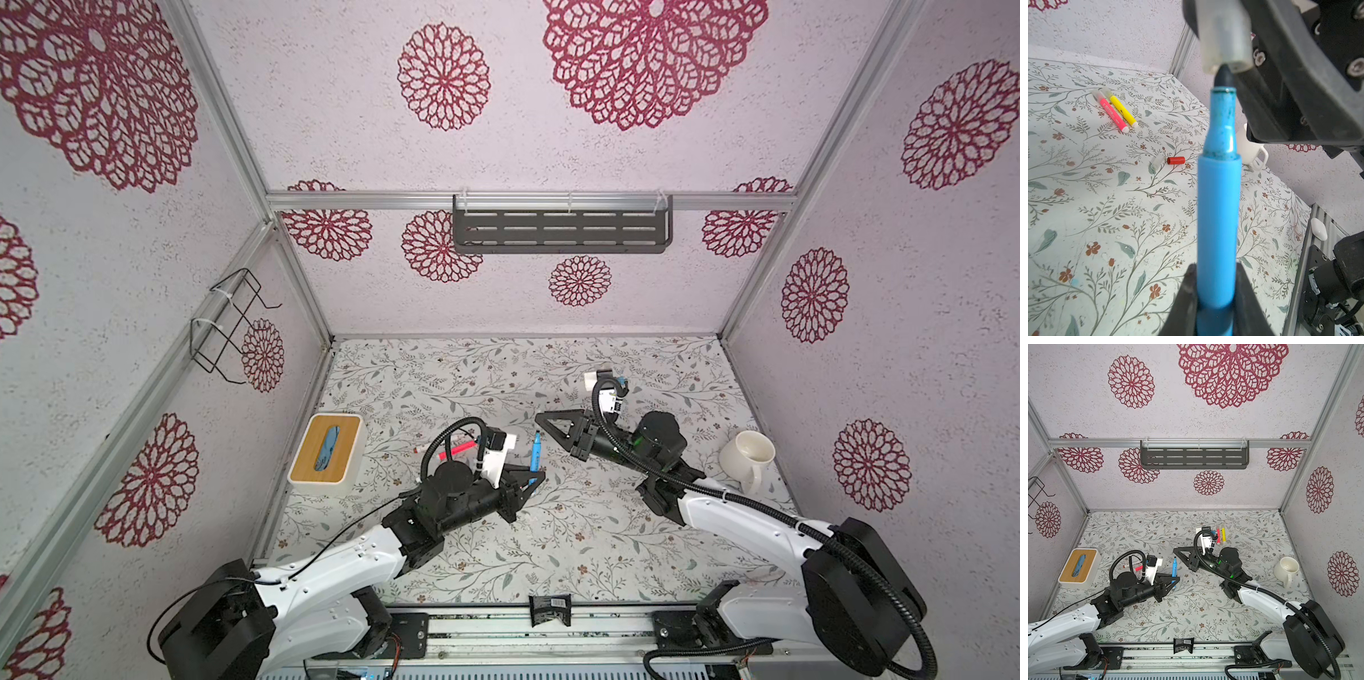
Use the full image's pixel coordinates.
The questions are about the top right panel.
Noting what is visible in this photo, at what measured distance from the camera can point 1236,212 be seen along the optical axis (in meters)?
0.06

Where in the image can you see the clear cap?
[1226, 41]

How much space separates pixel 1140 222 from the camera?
12.37 inches

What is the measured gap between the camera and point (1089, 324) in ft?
0.71

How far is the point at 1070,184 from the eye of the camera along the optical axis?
308mm

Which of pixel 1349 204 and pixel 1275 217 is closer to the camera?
pixel 1275 217

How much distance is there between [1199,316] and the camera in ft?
0.20

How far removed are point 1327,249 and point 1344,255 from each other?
190 mm

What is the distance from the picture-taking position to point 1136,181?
36.2 cm

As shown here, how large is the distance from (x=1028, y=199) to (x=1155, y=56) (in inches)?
24.50

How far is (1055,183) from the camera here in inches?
11.78

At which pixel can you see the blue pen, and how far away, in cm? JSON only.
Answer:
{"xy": [1218, 203], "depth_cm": 5.7}

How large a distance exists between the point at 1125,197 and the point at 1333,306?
17.35 inches

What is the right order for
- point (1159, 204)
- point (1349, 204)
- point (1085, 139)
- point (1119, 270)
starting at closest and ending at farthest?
point (1119, 270)
point (1159, 204)
point (1085, 139)
point (1349, 204)

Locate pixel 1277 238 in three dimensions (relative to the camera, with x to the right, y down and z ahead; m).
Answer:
(0.190, 0.155, 0.422)

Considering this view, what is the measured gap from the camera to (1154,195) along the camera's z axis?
0.36 m

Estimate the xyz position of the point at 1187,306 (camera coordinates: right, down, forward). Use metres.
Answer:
(-0.002, 0.044, 0.065)

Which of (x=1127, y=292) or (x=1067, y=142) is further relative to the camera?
(x=1067, y=142)

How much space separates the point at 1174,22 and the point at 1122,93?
0.35m
